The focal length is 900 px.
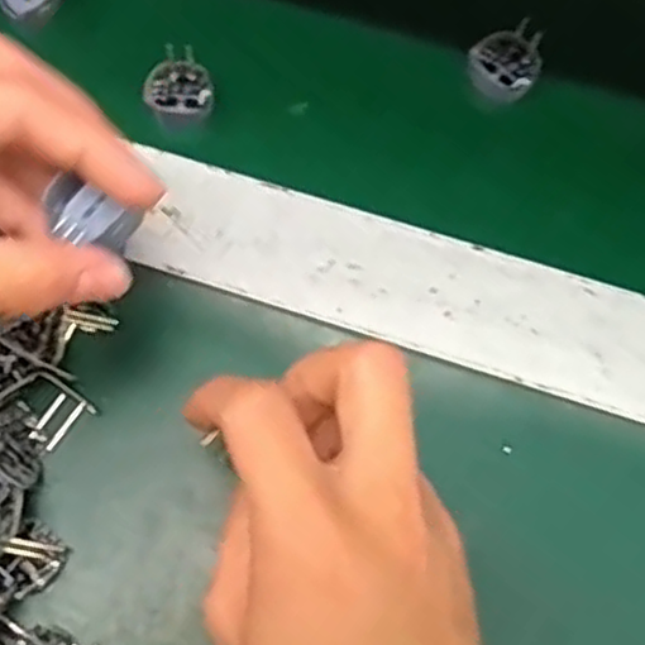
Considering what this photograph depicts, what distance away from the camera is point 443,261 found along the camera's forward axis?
35.8 centimetres

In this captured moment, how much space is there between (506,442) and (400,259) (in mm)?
80

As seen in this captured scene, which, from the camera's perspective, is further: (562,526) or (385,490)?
(562,526)

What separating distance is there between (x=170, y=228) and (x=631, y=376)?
185 mm

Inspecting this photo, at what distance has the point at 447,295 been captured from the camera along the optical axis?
35.4 cm

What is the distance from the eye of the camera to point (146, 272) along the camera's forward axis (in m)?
0.344

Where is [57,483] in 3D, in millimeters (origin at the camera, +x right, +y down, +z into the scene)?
(-98, 59, 329)

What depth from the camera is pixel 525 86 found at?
0.388 metres

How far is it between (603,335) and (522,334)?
31 mm

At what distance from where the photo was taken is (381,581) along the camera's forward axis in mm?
234

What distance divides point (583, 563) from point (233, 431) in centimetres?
16.2

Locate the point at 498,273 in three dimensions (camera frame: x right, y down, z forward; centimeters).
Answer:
(6.8, -1.9, 35.7)

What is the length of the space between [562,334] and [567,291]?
0.019 metres

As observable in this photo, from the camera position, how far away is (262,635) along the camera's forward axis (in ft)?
0.780

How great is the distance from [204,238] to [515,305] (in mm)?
124

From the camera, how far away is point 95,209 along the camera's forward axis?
259 mm

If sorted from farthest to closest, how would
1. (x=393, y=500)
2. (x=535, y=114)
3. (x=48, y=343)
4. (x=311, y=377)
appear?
1. (x=535, y=114)
2. (x=48, y=343)
3. (x=311, y=377)
4. (x=393, y=500)

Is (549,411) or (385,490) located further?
(549,411)

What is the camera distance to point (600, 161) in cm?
39.7

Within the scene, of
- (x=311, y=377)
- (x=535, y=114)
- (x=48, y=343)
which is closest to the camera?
(x=311, y=377)

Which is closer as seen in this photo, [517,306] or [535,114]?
[517,306]

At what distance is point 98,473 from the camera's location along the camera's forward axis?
0.333 meters

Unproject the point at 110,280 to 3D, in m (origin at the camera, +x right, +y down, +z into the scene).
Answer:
(-0.060, -0.012, 0.251)
